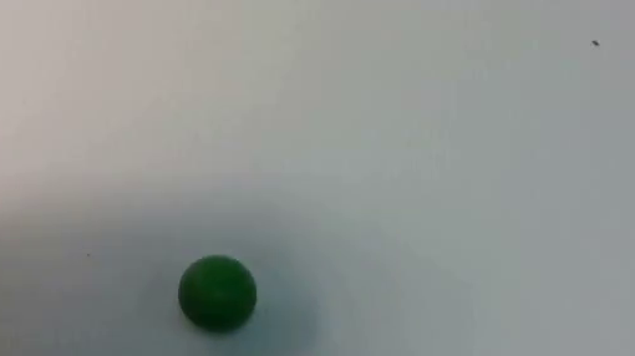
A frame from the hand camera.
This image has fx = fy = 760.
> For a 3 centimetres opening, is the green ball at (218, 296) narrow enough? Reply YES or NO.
NO.
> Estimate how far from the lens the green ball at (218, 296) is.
0.41 metres.
